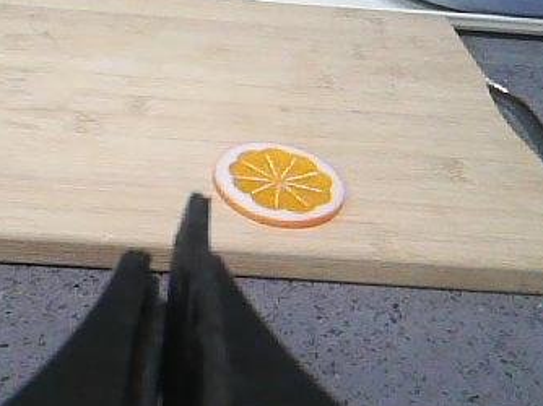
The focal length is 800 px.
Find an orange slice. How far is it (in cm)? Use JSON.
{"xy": [283, 185], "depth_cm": 35.1}
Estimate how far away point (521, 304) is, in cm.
33.2
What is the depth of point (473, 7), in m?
0.545
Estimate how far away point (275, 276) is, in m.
0.330
